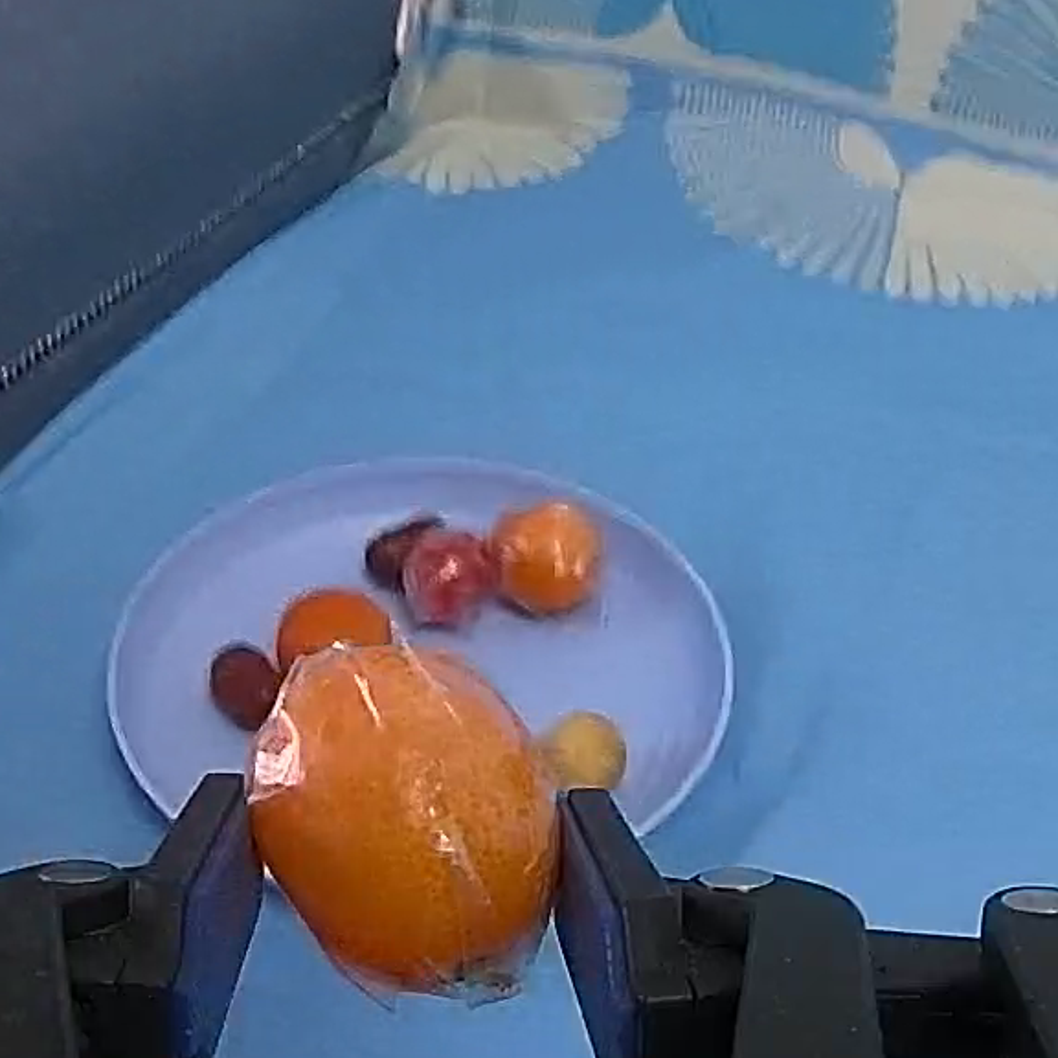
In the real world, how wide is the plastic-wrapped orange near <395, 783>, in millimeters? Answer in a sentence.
The plastic-wrapped orange near <395, 783> is roughly 29 millimeters across.
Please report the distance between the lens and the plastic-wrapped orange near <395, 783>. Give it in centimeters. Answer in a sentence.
The camera is separated from the plastic-wrapped orange near <395, 783> by 12.2 centimeters.
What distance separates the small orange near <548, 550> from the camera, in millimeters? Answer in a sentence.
The small orange near <548, 550> has a depth from the camera of 462 millimeters.
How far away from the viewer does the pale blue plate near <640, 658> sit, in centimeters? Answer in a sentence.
Looking through the camera, the pale blue plate near <640, 658> is about 45.3 centimeters away.
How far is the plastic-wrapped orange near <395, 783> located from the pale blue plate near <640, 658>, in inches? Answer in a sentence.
The plastic-wrapped orange near <395, 783> and the pale blue plate near <640, 658> sit about 13.4 inches from each other.
